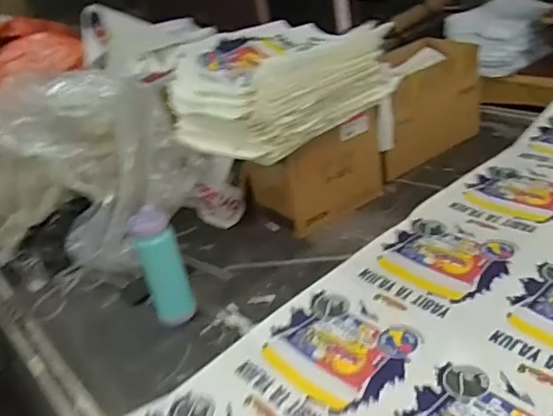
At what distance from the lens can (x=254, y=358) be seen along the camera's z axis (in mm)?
1026

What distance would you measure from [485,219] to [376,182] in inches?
12.93

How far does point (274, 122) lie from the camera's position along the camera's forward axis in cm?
111.6

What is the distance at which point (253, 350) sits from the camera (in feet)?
3.433

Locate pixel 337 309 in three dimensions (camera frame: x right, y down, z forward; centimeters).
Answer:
(13.3, 21.9, 113.4)

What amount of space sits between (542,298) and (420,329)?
0.257m

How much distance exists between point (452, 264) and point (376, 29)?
1.959 feet

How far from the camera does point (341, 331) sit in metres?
1.058

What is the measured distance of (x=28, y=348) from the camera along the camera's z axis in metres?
1.158

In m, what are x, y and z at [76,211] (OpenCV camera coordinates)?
(-0.558, 0.009, 1.462)

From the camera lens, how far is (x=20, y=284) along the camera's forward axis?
4.526 ft

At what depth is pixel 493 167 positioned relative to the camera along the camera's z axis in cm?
159.0

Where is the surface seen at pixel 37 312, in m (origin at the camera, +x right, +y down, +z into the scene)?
(-0.580, 0.252, 1.273)

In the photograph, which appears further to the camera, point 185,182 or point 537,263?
point 185,182

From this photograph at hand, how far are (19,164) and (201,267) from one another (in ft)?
2.487

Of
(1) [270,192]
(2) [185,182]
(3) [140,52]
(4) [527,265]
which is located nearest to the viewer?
(4) [527,265]

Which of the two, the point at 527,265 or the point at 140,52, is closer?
the point at 527,265

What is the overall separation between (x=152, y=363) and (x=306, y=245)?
493mm

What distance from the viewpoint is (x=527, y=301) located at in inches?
41.14

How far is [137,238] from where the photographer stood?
109.3 centimetres

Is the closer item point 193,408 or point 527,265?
point 193,408

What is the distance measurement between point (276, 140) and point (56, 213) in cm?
72.8

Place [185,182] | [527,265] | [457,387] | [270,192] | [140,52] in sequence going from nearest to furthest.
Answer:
[457,387] → [527,265] → [185,182] → [270,192] → [140,52]
